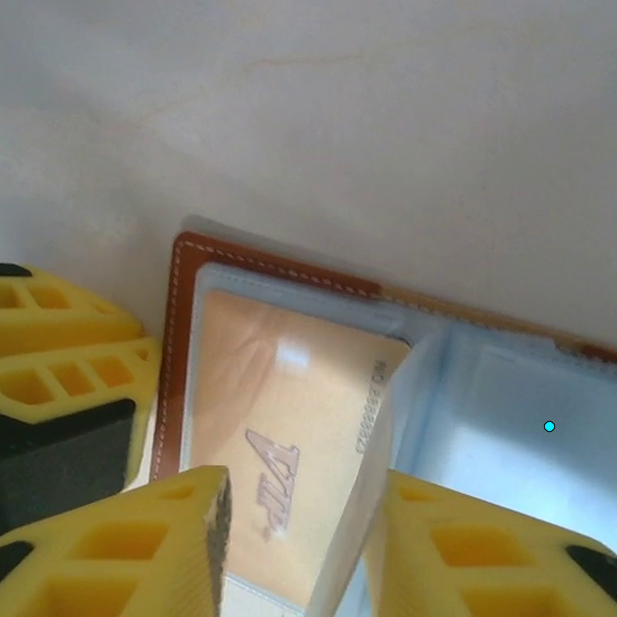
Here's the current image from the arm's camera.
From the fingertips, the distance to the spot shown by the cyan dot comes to 5.5 centimetres.
